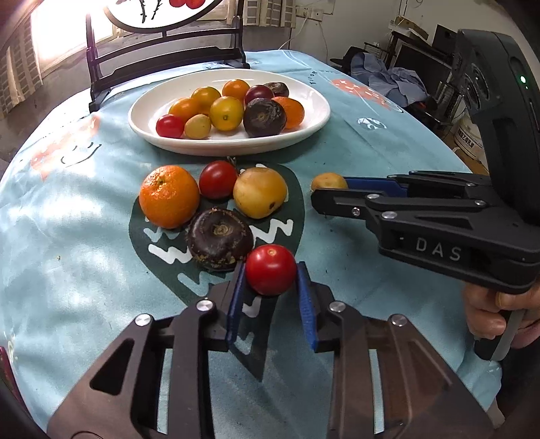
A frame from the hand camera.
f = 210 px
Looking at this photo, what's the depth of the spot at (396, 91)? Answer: 75.1 cm
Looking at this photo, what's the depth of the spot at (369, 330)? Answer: 6.5 cm
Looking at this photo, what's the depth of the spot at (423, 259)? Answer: 6.1 cm
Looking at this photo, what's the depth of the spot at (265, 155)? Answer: 19.9 cm
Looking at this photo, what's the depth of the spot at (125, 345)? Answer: 4.9 cm
